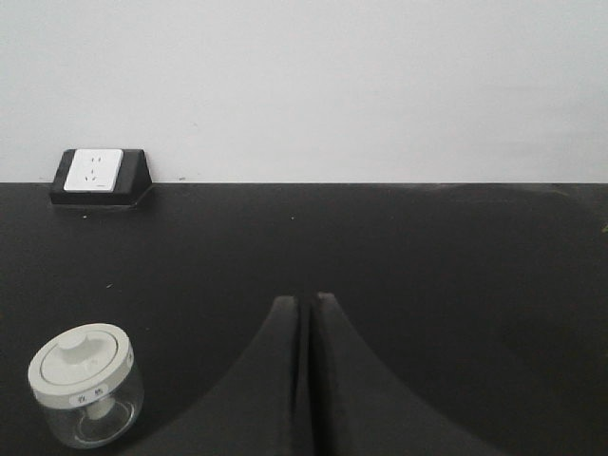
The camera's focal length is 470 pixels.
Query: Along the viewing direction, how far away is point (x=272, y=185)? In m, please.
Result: 0.849
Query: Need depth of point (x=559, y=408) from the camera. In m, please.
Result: 0.425
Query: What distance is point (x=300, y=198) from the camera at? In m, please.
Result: 0.801
